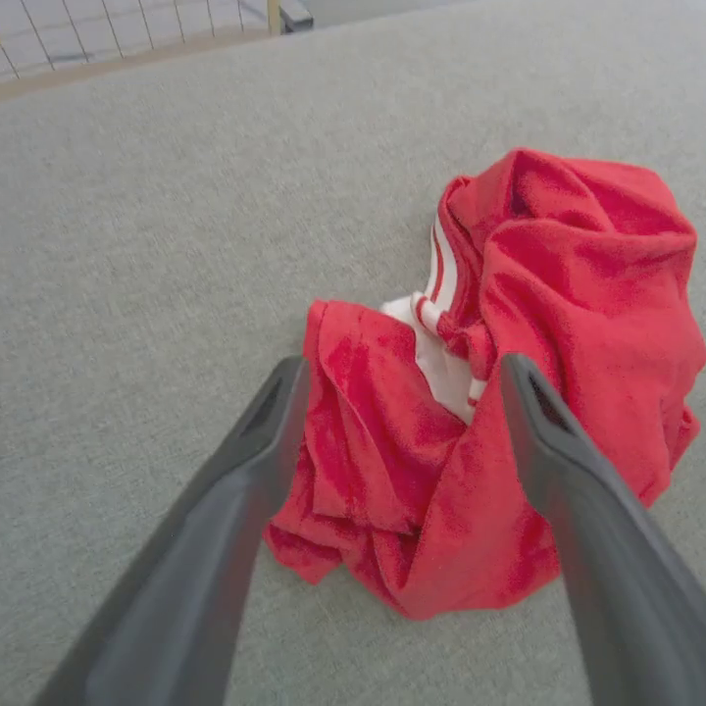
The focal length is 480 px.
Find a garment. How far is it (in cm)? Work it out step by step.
Location: (575, 284)
Edge pixels: (455, 611), (546, 153)
Apparent size = √((546 − 455)² + (611 − 153)²) = 467 px
Real size ≈ 19.2 cm
Distance from the camera = focal length × real size ÷ apparent size = 480 × 19.2 ÷ 467 = 19.7 cm
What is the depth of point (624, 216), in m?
0.211
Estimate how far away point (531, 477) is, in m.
0.085
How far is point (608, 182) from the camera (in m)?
0.213
